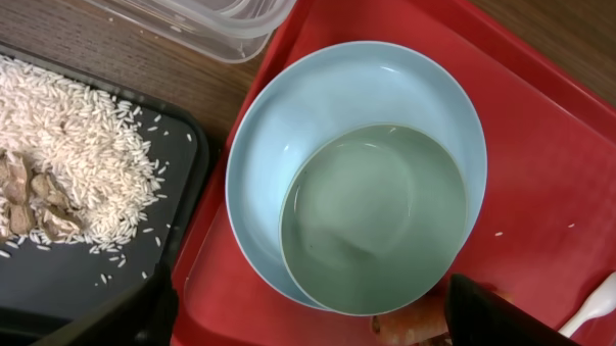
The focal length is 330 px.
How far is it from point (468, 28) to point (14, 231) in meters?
0.320

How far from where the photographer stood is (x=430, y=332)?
9.49 inches

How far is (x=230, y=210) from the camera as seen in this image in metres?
0.205

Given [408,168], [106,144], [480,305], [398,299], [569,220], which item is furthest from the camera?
[569,220]

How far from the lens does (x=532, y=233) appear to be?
285mm

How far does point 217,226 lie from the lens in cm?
22.6

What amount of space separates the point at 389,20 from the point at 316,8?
0.170 ft

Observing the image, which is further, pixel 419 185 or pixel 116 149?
pixel 419 185

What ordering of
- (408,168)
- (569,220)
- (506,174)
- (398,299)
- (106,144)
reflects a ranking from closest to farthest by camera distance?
1. (106,144)
2. (398,299)
3. (408,168)
4. (506,174)
5. (569,220)

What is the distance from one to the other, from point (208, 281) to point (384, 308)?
12.1cm

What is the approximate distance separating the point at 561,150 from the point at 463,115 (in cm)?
11.4

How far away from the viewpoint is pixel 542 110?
0.264 metres

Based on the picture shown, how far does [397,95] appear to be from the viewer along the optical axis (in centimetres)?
23.2

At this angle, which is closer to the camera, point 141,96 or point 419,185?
point 141,96

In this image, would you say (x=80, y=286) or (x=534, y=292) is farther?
(x=534, y=292)

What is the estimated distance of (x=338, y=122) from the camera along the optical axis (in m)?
0.229

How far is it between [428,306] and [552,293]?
0.149m

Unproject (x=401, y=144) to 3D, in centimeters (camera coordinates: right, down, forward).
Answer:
(6.3, -1.9, 22.0)

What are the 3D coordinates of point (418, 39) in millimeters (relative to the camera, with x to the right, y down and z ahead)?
(78, -94, 232)

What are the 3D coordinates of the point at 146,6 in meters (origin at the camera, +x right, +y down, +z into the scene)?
(-0.094, -0.097, 0.193)

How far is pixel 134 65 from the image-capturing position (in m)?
0.199

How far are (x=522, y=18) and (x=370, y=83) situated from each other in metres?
0.135

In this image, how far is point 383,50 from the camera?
0.698 feet
